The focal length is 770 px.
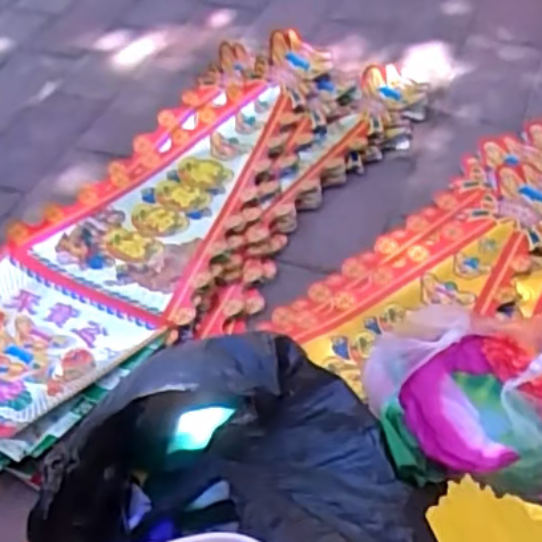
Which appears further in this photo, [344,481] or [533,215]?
[533,215]

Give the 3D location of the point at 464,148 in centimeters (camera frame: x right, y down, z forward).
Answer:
(33.5, -21.3, 139.0)

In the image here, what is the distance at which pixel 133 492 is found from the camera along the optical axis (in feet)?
2.488

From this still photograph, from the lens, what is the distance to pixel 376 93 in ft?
4.590

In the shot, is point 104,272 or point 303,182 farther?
point 303,182

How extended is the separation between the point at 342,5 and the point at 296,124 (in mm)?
464

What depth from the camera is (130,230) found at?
3.795ft

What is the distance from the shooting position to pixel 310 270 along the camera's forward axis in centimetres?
112.9

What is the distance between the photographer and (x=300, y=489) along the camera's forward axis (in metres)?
0.665

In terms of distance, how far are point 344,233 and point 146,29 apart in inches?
31.06

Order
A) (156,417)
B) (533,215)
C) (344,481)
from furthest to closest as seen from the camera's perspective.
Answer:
(533,215) > (156,417) > (344,481)

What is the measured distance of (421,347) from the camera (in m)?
0.726

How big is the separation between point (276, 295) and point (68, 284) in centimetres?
29.6

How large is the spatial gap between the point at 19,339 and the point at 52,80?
727mm

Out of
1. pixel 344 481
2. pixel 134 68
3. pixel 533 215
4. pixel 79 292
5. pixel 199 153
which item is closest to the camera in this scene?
pixel 344 481

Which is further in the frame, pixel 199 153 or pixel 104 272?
pixel 199 153

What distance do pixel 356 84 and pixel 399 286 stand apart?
0.480m

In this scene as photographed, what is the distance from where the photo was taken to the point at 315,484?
26.50 inches

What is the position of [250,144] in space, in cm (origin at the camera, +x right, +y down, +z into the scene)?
(-3.6, -21.7, 133.1)

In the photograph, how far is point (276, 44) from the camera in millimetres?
1403

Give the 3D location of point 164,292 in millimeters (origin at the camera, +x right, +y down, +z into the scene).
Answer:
(-150, 31, 1069)

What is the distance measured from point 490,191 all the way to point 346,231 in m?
0.229

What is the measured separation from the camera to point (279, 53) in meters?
1.411
